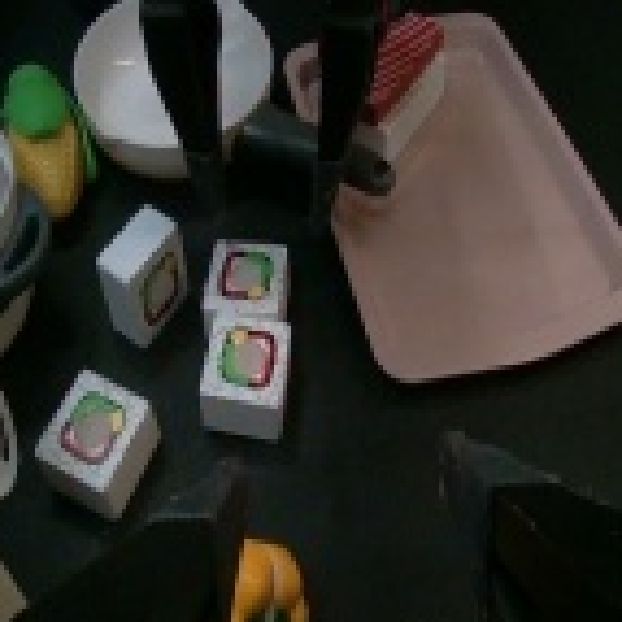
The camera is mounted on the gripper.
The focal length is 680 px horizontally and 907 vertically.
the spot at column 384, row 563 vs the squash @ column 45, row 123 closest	The spot at column 384, row 563.
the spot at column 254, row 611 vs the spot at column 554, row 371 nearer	The spot at column 254, row 611.
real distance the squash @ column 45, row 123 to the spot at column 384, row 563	0.247 m.
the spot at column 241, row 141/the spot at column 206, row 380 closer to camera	The spot at column 206, row 380.
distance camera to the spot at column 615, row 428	0.307 m.
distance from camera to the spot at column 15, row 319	0.330 m.
